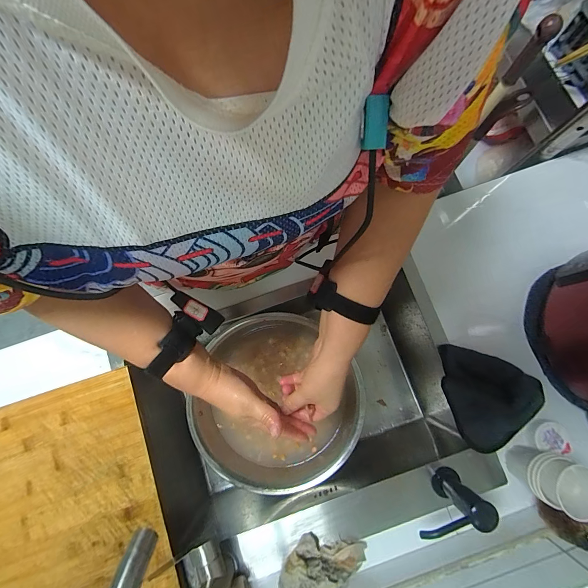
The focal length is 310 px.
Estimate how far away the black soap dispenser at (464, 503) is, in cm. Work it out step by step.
Opposite edges: (420, 530), (493, 530)
True size ≈ 10.9 cm
Apparent size = 493 - 420 = 73 px
Distance from the camera = focal length * true size / apparent size = 310 * 10.9 / 73 = 46.3 cm
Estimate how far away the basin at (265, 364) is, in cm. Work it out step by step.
Opposite edges: (276, 311), (276, 495)
True size ≈ 37.9 cm
Apparent size = 495 - 311 = 184 px
Distance from the camera = focal length * true size / apparent size = 310 * 37.9 / 184 = 63.9 cm
